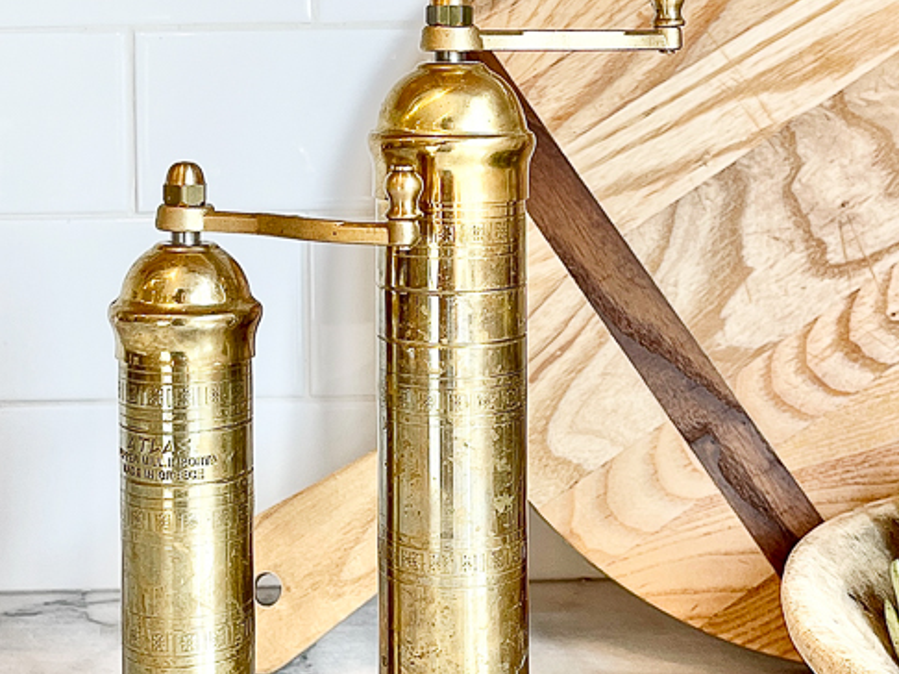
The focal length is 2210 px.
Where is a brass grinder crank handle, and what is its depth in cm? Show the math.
Pixel: (211, 221)
Endpoints: (158, 210), (417, 219)
Span in pixels = sqrt((417 - 158)**2 + (219 - 210)**2) = 259 px
True span ~ 7.7 cm
Distance = focal length * true span / span in pixels = 2210 * 7.7 / 259 = 65.7 cm
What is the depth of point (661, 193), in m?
0.913
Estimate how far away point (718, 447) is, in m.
0.906
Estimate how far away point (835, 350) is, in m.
0.903
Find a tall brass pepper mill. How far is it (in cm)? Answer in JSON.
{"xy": [463, 484], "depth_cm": 65.6}
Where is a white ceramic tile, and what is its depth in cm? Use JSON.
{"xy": [67, 299], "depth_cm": 99.4}
